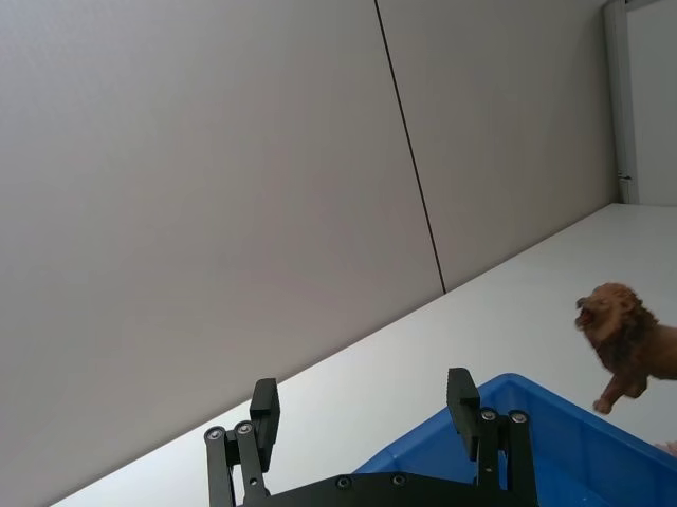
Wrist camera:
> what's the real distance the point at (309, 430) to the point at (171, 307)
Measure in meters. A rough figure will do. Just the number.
0.21
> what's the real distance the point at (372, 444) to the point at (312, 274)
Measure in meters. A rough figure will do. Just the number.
0.23
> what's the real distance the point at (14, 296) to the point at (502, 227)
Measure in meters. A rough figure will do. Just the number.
0.66
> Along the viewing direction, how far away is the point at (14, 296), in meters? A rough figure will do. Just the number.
0.41
